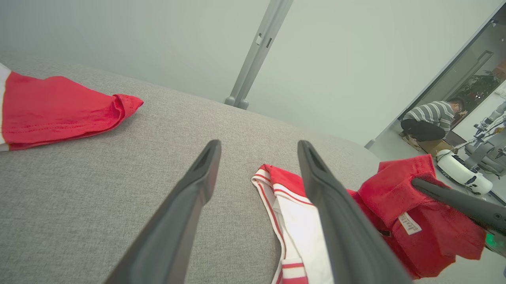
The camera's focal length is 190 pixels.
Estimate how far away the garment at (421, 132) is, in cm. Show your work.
Real span ≈ 28.0 cm
Opposite edges: (420, 141), (424, 121)
Apparent span = √((424 - 420)² + (141 - 121)²) = 20 px
Distance = focal length × real span / apparent span = 190 × 28.0 / 20 = 266.0 cm
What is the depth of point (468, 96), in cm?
288.7
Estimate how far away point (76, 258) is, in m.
0.135
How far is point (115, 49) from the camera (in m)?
0.545
